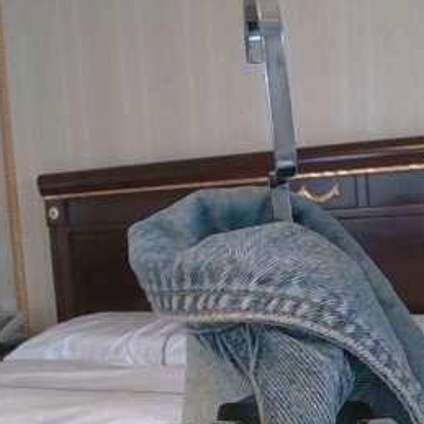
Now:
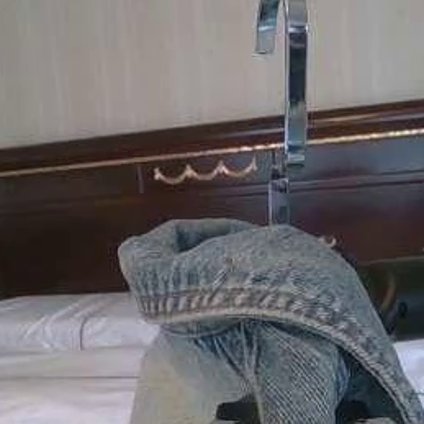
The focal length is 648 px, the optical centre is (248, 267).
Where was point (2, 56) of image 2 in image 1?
[95, 82]
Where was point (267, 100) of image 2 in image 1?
[351, 127]
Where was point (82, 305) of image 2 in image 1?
[163, 322]
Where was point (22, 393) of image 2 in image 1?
[114, 405]
